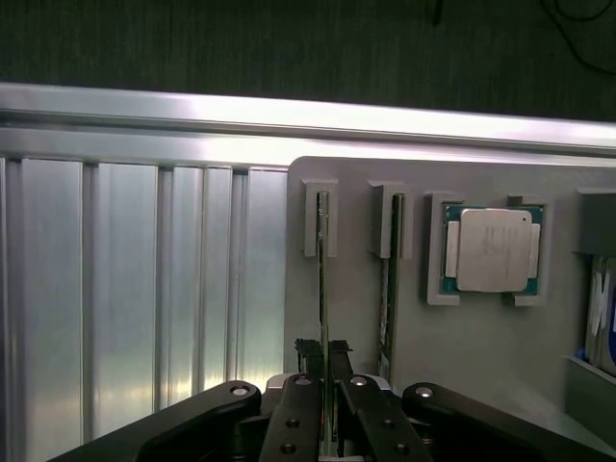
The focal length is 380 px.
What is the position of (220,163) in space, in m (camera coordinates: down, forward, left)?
(-0.039, 0.203, 0.046)

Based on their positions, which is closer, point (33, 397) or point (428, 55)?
point (33, 397)

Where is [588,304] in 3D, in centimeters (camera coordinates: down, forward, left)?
(3.8, 20.8, -15.6)

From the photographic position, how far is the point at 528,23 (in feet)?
3.438

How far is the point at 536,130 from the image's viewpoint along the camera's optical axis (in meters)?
0.207

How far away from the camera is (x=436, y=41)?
1.033 metres

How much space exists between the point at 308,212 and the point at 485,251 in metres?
0.091

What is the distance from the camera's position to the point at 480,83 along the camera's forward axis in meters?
1.047

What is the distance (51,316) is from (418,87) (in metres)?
1.046

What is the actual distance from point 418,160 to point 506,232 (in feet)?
0.188

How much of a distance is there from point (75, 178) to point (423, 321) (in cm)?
20.2

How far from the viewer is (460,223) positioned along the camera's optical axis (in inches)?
7.41

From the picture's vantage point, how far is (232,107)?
19.9 centimetres

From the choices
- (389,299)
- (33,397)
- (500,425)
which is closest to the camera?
(500,425)

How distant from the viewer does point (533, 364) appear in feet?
0.688

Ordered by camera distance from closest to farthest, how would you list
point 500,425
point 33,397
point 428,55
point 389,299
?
point 500,425, point 389,299, point 33,397, point 428,55

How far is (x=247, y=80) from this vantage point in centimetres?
100.9

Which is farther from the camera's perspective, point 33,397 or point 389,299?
point 33,397

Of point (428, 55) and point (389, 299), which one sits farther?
point (428, 55)

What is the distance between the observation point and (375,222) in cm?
18.8

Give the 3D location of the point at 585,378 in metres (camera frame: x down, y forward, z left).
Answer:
(0.076, 0.198, -0.147)

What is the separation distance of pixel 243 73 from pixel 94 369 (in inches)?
37.21

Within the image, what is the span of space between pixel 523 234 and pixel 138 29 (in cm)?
110.6
